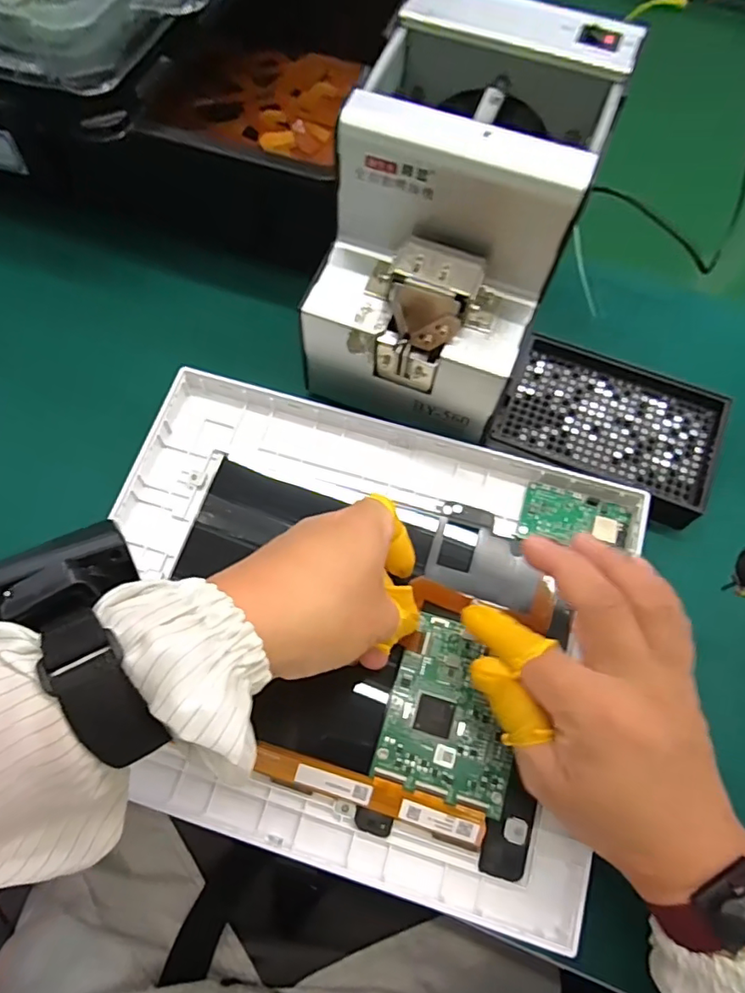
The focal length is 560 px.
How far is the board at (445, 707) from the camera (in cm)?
30.1
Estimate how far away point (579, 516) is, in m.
0.340
